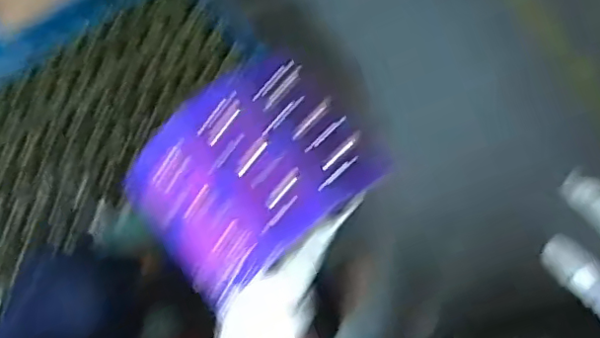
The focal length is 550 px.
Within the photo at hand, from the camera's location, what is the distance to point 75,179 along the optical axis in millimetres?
1098

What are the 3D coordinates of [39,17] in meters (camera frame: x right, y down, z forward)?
(-0.514, -0.299, 1.083)

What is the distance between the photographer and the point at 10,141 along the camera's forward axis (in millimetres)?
1124

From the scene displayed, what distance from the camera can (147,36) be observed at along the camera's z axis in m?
1.17

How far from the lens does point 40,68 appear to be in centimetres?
114.0

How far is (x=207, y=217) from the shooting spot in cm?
39.9

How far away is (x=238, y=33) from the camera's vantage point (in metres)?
1.16

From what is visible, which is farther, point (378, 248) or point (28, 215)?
point (378, 248)

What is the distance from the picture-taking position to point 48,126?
1133 mm

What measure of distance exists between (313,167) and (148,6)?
0.88 metres

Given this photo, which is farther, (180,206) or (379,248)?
(379,248)

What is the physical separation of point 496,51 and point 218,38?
1334 mm

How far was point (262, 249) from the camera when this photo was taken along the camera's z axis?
1.293 ft

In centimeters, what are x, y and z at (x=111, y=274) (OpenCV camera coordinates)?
(-28.9, 16.1, 83.8)

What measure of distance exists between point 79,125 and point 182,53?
259 millimetres

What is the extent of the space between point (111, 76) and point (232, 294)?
2.911 ft

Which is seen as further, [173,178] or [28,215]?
[28,215]

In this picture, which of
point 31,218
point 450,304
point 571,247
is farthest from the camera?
point 450,304

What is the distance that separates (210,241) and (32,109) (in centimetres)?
90.1

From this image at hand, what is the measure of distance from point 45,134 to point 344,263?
789 mm

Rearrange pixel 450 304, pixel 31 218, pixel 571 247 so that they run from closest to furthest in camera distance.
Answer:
pixel 571 247, pixel 31 218, pixel 450 304

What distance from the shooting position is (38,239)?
1.04 metres

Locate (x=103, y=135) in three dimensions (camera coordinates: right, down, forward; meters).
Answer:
(-0.408, -0.069, 1.138)
